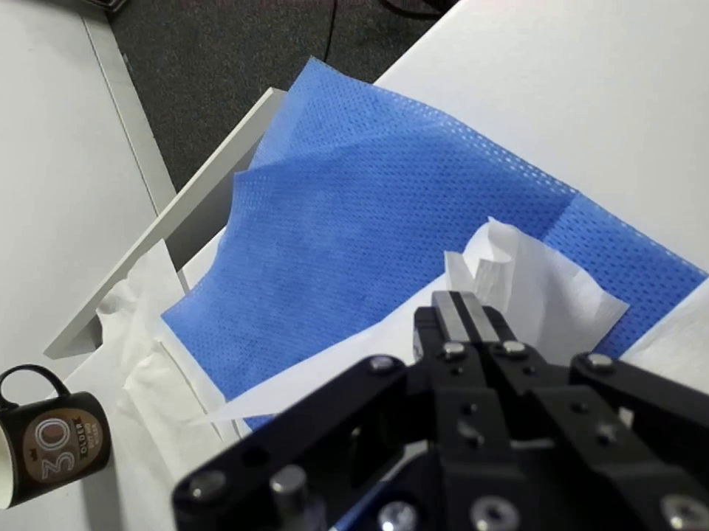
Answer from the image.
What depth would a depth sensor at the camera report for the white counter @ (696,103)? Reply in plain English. Looks like 198 millimetres.
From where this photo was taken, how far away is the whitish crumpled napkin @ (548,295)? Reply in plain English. It's about 212 millimetres away.
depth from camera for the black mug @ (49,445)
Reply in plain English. The camera is 465 millimetres from the black mug @ (49,445).
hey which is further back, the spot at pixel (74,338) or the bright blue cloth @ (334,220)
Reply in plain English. The spot at pixel (74,338), I'd say.
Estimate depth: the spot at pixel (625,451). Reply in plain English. Roughly 83 millimetres.
